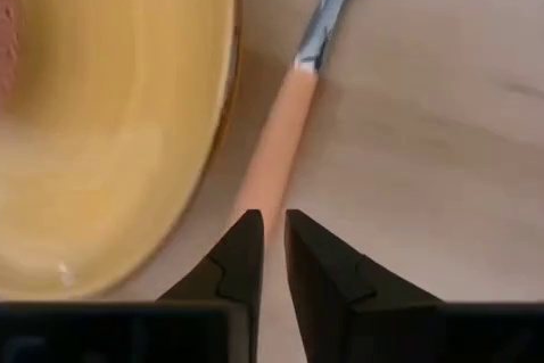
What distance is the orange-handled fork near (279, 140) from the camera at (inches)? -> 5.2 inches
